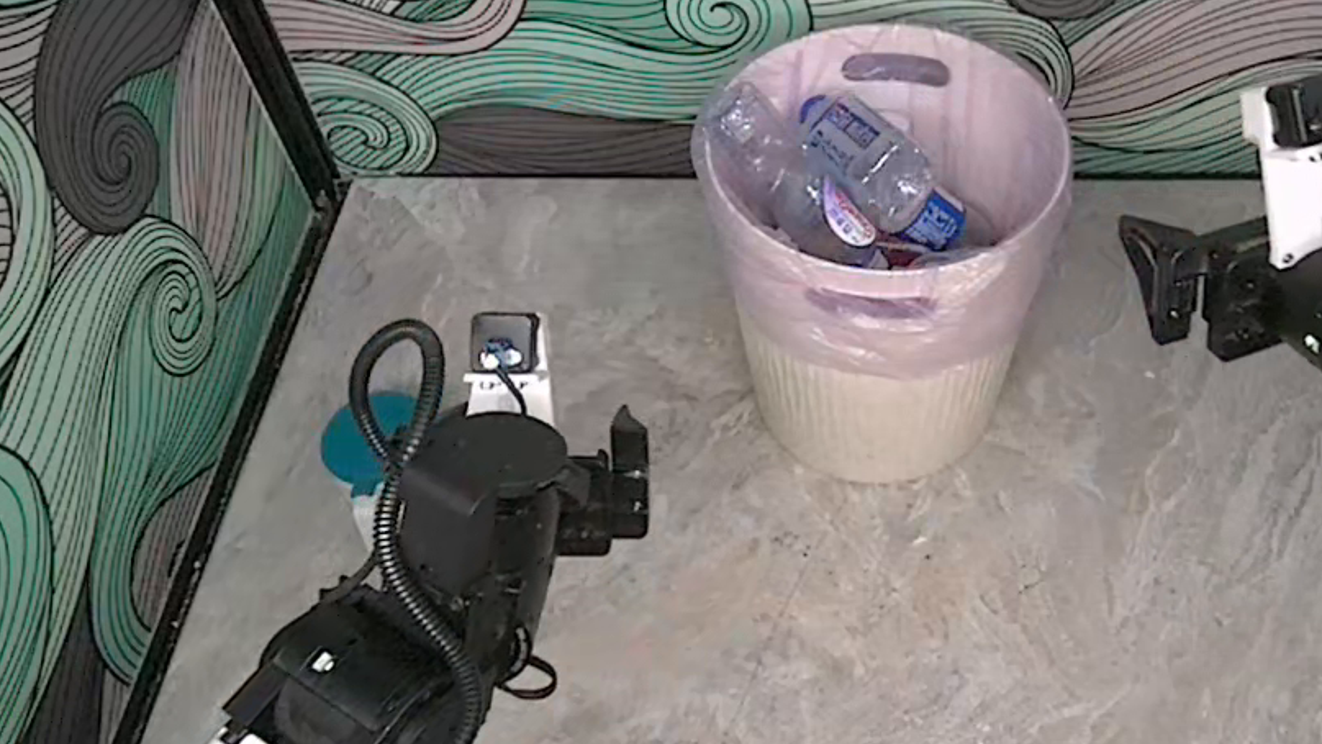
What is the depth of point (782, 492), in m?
1.003
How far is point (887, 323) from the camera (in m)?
0.781
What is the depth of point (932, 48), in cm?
93.5
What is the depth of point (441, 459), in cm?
51.9
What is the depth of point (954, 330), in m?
0.789
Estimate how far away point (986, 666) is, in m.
0.910
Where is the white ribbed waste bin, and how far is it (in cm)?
(833, 415), 92.6 cm
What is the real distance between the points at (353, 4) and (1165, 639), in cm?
91.1
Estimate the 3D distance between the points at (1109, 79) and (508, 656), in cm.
85.0
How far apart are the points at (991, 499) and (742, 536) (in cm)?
21.1
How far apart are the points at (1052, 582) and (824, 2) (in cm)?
55.8
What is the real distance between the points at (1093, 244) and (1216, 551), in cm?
34.4
